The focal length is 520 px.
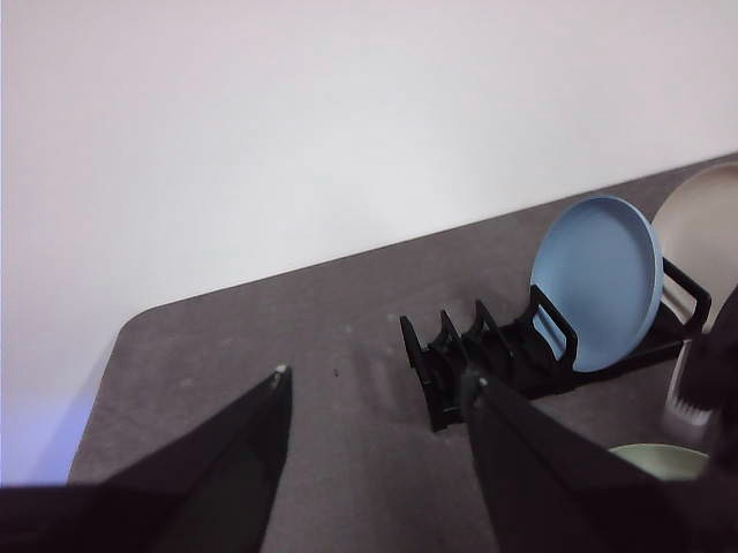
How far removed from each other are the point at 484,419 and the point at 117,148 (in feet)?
2.629

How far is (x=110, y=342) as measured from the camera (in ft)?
3.042

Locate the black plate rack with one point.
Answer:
[462, 362]

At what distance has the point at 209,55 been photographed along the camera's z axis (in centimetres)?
72.7

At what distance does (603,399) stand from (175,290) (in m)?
0.686

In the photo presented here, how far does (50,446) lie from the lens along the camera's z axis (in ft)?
3.324

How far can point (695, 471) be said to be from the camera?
49.1 centimetres

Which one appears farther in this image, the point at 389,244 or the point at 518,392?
the point at 389,244

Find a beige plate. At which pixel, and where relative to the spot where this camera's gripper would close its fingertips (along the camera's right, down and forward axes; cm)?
(703,218), offset (39.6, -9.9, 50.7)

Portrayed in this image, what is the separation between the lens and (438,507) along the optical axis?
1.692 feet

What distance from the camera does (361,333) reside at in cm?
74.5

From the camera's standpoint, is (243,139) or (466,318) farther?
(243,139)

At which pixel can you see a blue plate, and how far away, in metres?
[600, 282], 0.603 metres

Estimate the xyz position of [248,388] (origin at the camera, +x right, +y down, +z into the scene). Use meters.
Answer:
(-0.173, 0.149, 0.699)

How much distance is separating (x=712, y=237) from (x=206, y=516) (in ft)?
2.292

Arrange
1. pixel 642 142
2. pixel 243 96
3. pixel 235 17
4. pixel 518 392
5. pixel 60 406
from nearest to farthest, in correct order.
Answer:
pixel 518 392 → pixel 235 17 → pixel 243 96 → pixel 642 142 → pixel 60 406

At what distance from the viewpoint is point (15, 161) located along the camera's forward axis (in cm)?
75.3

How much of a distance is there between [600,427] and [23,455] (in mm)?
1044

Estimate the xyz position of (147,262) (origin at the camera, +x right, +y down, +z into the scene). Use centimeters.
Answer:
(-38.0, -2.5, 86.5)

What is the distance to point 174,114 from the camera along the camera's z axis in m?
0.758
